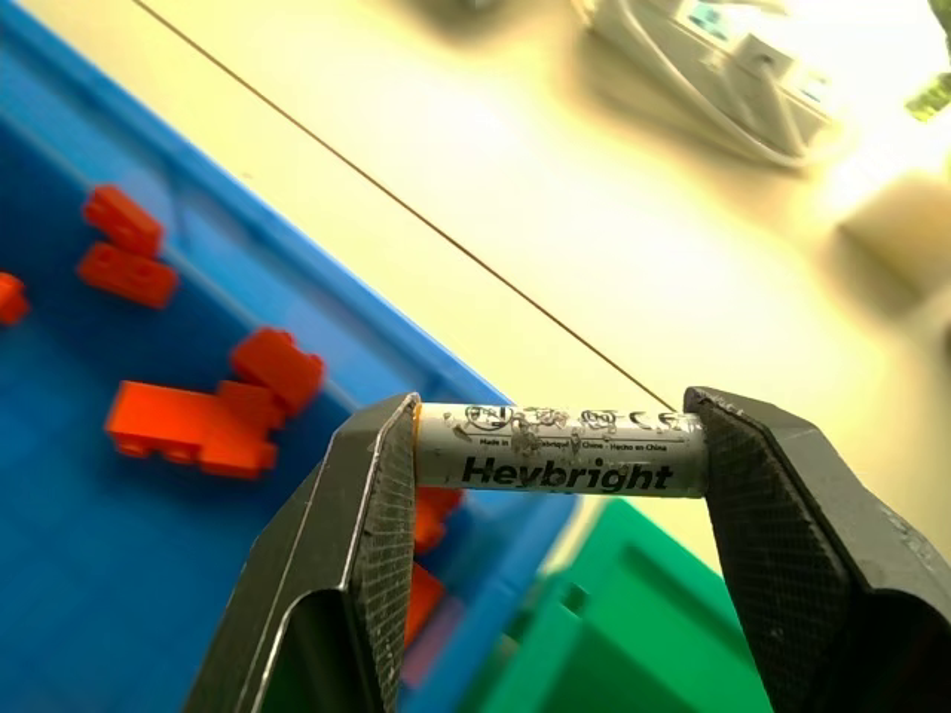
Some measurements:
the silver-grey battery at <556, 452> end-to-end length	5 cm
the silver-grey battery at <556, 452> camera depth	9 cm
